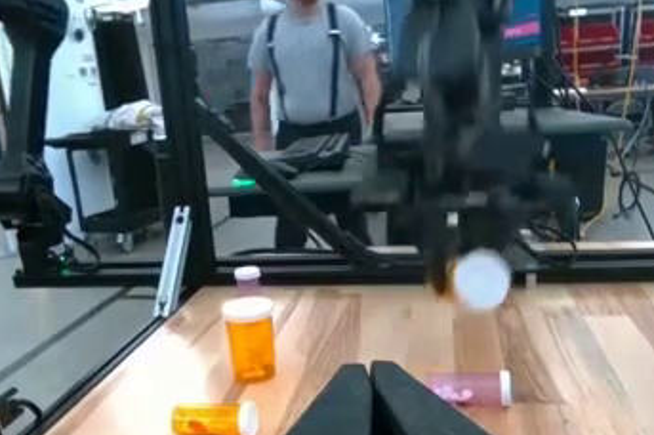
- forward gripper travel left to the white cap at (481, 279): 37.4 cm
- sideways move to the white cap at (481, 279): right by 12.4 cm
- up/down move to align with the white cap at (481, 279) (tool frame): down by 12.0 cm
